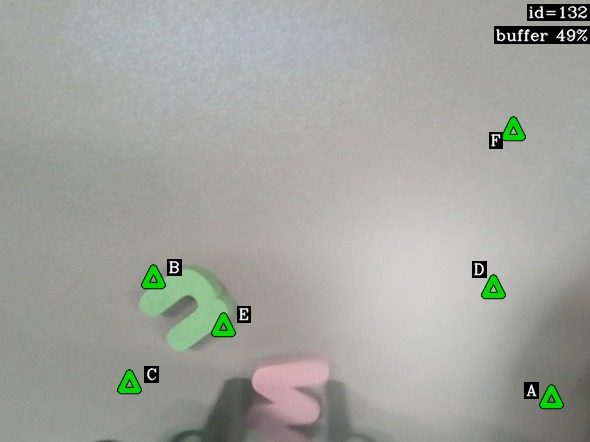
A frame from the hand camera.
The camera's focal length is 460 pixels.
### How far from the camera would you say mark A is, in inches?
About 5.7 inches.

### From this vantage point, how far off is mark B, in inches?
About 6.2 inches.

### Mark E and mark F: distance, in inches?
About 4.5 inches.

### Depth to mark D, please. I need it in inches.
About 5.7 inches.

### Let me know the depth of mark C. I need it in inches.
About 6.3 inches.

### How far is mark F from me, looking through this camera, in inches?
About 5.5 inches.

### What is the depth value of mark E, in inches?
About 6.1 inches.

